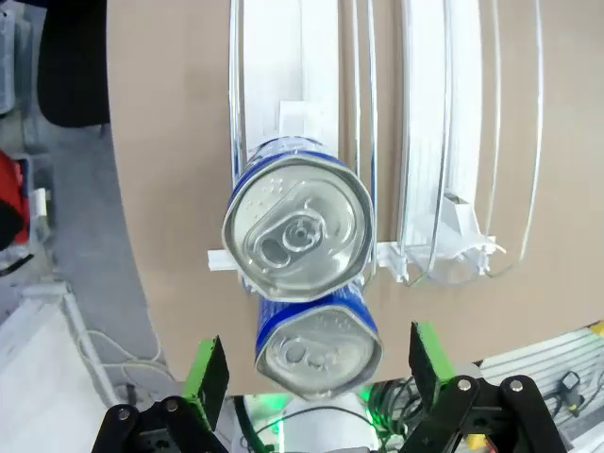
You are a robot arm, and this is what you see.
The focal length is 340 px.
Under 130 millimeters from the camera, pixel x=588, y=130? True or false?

false

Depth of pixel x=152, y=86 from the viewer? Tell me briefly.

Roughly 213 millimeters from the viewpoint.

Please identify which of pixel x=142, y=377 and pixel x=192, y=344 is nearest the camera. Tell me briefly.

Going with pixel x=192, y=344.

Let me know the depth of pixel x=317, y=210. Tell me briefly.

Around 112 millimeters.

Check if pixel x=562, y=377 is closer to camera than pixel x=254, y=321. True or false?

false

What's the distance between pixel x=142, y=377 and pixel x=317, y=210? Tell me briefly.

Around 1672 millimeters.

